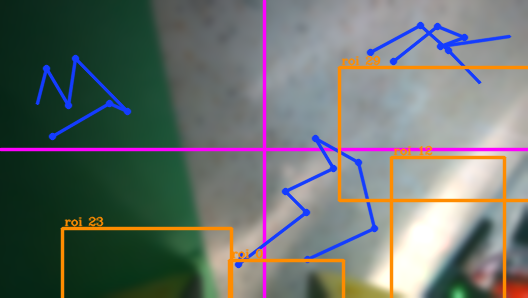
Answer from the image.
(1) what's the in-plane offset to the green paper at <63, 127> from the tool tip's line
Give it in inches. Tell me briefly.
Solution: 1.2 in to the left and 2.1 in up.
